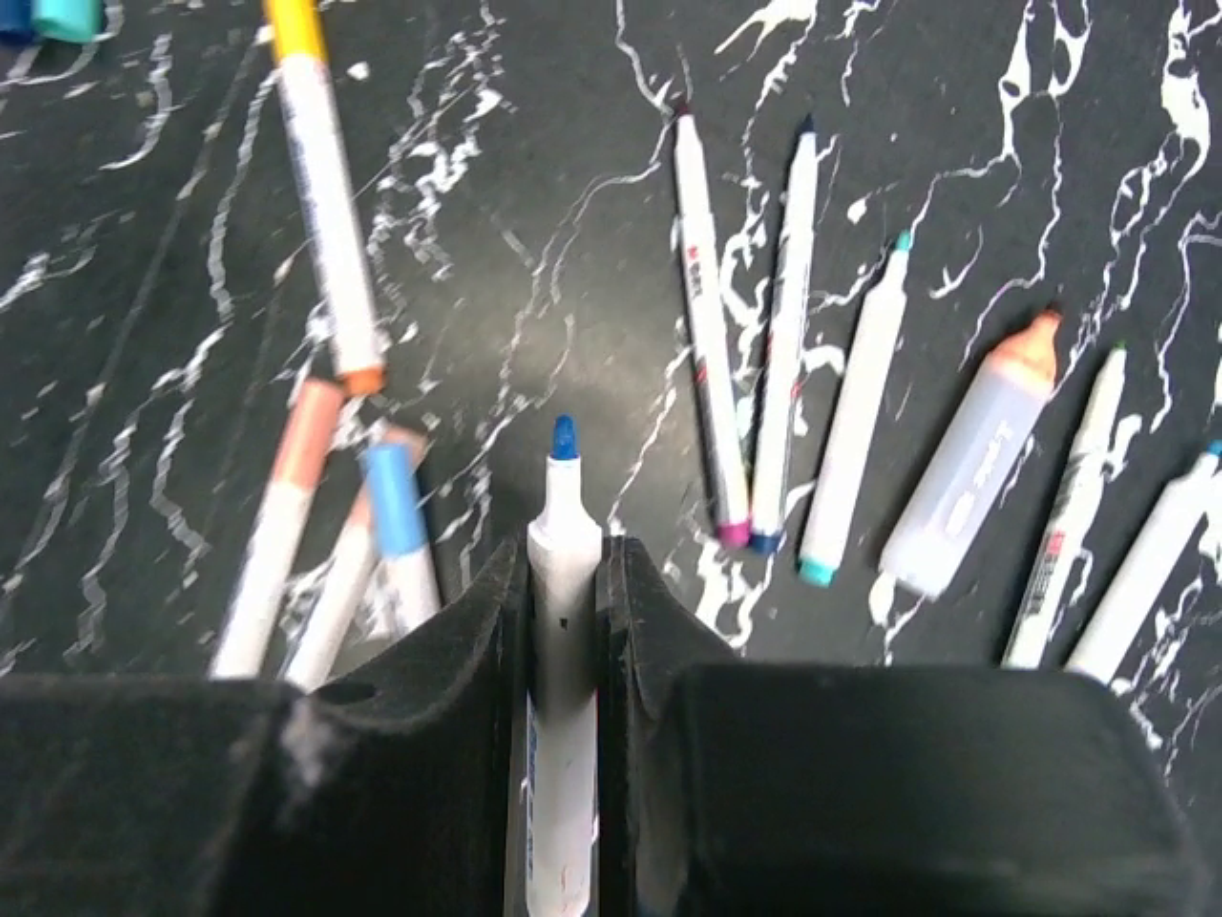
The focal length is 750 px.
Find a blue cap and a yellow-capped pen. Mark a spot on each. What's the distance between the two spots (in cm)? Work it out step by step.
Blue cap: pixel (401, 533), depth ~ 20.5 cm
Yellow-capped pen: pixel (312, 123), depth ~ 20.3 cm
Offset in the image plane ~ 11.5 cm
Depth offset = 20.5 - 20.3 = 0.2 cm
Straight-line distance = sqrt(offset in the image plane**2 + depth offset**2) = sqrt(11.5**2 + 0.2**2) = 11.5 cm
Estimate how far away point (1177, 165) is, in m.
0.25
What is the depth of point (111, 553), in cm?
21.4
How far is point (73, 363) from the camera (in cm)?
20.9
